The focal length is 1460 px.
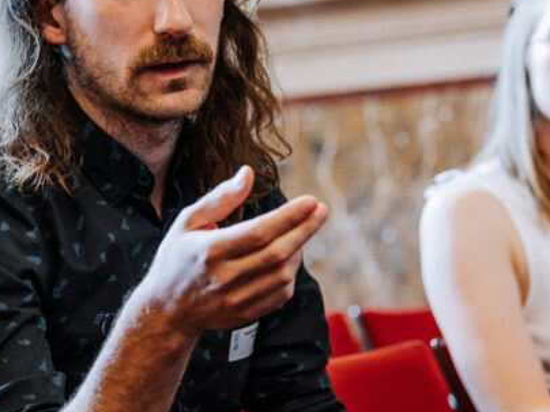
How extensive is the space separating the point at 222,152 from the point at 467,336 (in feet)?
2.03

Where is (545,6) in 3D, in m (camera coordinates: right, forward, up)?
(0.48, 2.70, 0.36)

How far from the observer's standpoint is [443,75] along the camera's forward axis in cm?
409

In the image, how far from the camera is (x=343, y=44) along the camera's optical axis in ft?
13.7

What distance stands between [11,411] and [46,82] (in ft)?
1.59

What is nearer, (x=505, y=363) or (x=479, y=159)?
(x=505, y=363)

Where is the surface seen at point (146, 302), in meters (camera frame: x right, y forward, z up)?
(-0.13, 1.42, -0.09)

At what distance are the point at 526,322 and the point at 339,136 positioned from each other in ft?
5.85

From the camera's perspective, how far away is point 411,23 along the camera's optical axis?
413 centimetres

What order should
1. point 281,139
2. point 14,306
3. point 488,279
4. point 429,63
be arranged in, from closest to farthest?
point 14,306
point 281,139
point 488,279
point 429,63

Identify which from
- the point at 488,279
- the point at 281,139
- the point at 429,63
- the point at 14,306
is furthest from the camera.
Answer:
the point at 429,63

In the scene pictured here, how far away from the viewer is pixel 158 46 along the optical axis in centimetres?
176

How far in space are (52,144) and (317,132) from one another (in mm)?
2453

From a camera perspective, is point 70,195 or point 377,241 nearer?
point 70,195

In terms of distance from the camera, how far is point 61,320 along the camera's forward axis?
1.71 meters

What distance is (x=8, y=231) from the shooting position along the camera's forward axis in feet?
5.44

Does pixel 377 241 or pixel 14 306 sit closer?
pixel 14 306

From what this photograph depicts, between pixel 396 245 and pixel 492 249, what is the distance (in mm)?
1746

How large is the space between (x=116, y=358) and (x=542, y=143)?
4.57 feet

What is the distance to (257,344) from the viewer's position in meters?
1.93

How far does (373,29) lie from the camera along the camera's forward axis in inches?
164

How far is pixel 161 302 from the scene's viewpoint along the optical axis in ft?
4.62

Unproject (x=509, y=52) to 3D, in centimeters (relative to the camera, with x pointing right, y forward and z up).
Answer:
(43, 273, 28)
